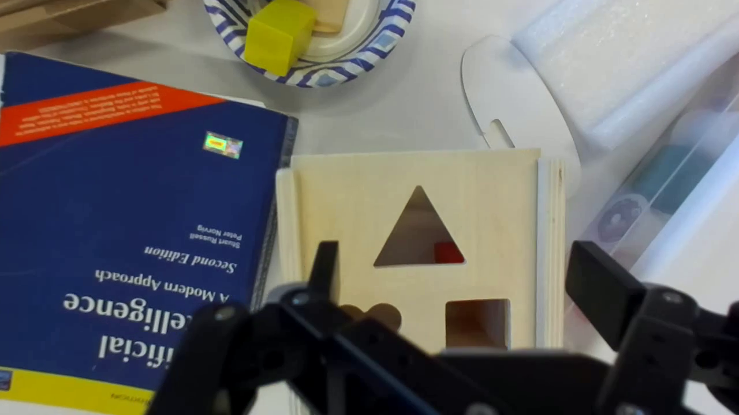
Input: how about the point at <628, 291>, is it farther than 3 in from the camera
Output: Yes.
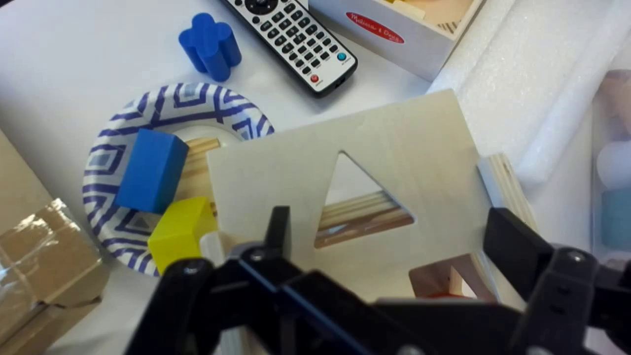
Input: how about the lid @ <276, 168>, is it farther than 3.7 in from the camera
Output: Yes.
